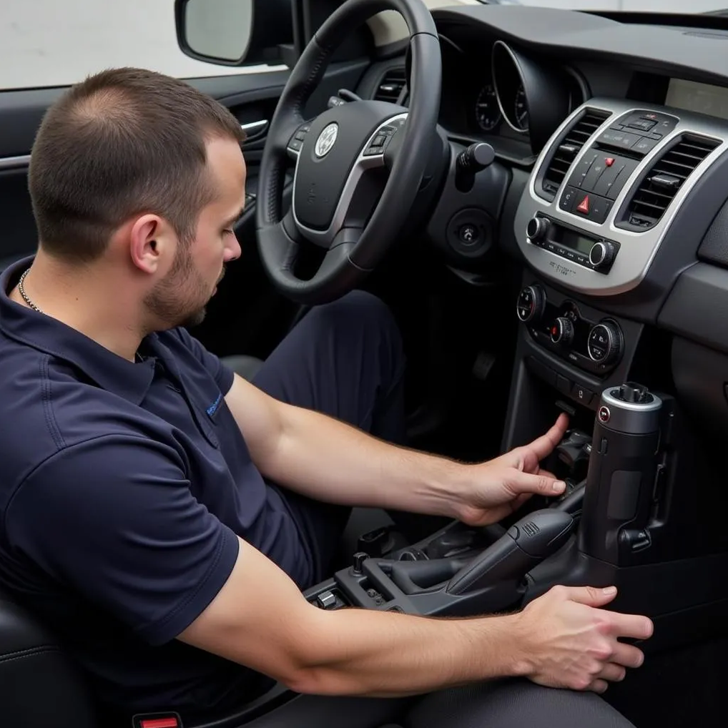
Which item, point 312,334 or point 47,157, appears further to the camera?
point 312,334

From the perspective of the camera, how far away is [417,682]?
1.16 metres

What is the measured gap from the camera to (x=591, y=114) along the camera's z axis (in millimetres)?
1512

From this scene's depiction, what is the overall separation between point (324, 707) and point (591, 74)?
41.1 inches

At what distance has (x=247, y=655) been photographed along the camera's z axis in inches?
42.1

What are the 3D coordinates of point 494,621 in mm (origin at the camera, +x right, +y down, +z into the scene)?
(165, 327, 1225)

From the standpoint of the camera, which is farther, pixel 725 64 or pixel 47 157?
pixel 725 64

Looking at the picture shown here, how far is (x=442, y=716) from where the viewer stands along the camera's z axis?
3.83 ft

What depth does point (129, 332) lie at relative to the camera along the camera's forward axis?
3.72ft

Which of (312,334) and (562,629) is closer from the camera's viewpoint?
(562,629)

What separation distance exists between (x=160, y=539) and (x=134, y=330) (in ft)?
0.89

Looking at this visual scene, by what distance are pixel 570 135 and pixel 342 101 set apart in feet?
1.70

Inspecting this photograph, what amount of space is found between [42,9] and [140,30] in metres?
0.39

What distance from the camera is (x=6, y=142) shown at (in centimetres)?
216

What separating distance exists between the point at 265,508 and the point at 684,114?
0.82 m

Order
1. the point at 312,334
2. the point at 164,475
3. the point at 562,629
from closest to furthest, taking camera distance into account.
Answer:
the point at 164,475, the point at 562,629, the point at 312,334

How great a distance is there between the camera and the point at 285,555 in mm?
1399

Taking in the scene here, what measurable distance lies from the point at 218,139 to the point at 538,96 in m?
0.67

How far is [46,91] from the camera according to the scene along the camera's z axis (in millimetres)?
2256

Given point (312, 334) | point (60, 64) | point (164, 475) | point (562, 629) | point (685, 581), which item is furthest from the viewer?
point (60, 64)

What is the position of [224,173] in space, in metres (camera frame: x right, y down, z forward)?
(-0.17, -0.23, 1.15)

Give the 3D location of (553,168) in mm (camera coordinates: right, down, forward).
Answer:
(300, -310, 1535)

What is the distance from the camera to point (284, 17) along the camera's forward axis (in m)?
2.32
